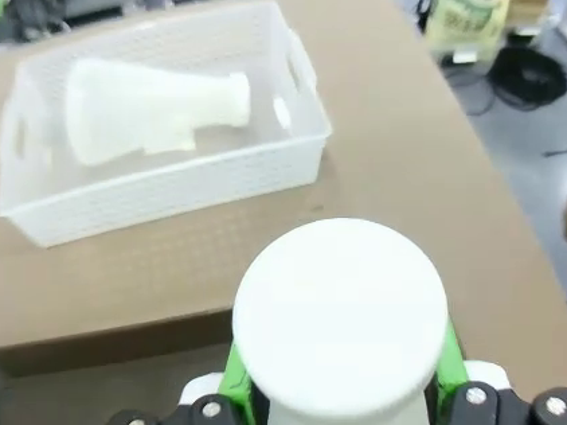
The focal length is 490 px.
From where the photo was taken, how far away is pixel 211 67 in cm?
53.0

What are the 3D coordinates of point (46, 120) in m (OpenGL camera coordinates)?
(-0.266, 0.102, -0.496)

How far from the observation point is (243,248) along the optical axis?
0.408m

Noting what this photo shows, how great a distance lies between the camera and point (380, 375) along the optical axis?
3.87 inches

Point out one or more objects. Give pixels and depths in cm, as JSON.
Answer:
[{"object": "flask", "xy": [151, 109], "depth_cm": 43.6}]

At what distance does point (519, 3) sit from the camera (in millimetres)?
1650

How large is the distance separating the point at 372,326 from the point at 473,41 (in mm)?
1803

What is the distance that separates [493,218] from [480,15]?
142.8cm

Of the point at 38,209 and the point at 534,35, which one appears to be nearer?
the point at 38,209

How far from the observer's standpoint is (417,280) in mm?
112

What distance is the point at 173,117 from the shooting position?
0.446 m

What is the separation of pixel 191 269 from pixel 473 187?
26.8cm

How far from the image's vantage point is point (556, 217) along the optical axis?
1.412m

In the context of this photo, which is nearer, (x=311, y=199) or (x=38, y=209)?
(x=38, y=209)

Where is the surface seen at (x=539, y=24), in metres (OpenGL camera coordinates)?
(1.043, 0.794, -1.731)

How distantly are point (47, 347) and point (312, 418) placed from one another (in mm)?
309

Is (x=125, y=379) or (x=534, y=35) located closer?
(x=125, y=379)

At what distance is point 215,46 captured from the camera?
511 mm
